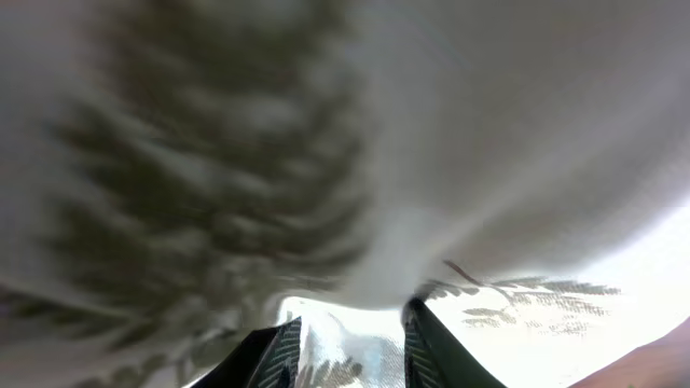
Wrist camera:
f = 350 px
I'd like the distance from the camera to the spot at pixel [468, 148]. 9.8 centimeters
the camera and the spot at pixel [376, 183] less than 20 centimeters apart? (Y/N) Y
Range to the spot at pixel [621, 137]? 10.9 centimeters
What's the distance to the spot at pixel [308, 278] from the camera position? 11.0 centimeters
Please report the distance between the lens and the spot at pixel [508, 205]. 11.3 centimeters
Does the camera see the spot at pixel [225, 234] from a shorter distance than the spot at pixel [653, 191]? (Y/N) Y
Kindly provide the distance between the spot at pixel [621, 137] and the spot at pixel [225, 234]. 12.4 centimeters
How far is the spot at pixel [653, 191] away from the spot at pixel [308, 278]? 12.7 centimeters
